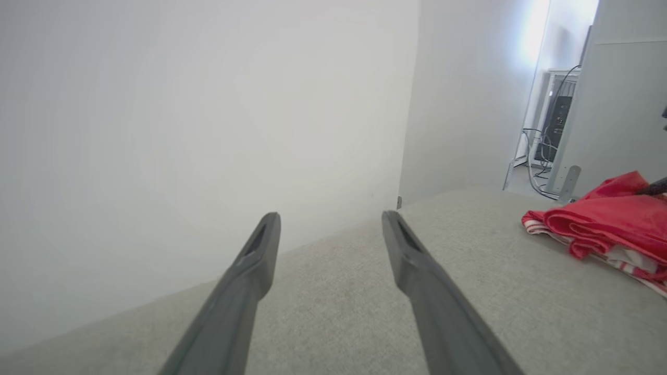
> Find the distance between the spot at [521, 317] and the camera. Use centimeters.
21.5 centimeters
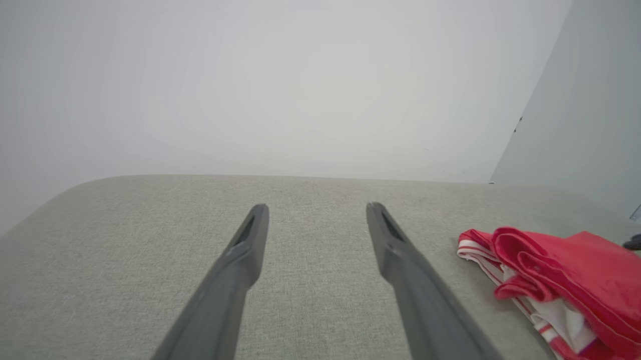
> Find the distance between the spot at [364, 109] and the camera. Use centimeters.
61.1 centimeters
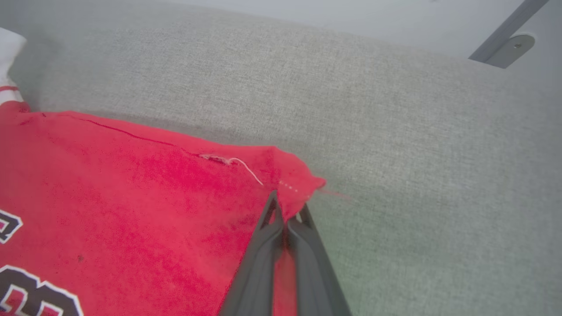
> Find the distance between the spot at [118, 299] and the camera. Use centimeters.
14.4 centimeters
